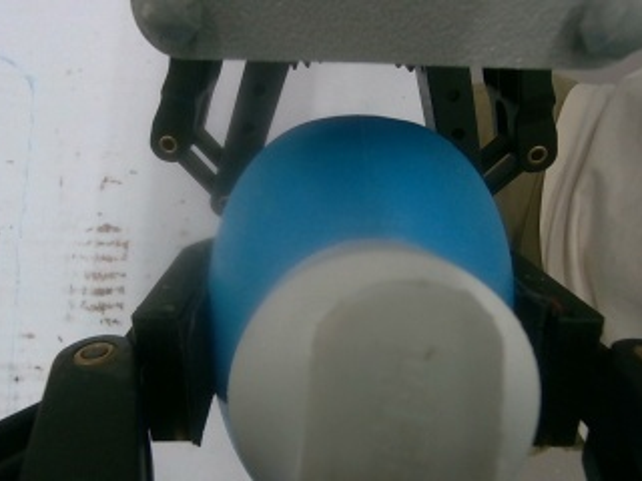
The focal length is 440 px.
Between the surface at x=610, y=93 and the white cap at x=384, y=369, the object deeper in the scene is the surface at x=610, y=93.
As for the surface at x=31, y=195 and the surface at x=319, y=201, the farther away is the surface at x=31, y=195.
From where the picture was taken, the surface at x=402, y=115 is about 32.2 cm away.
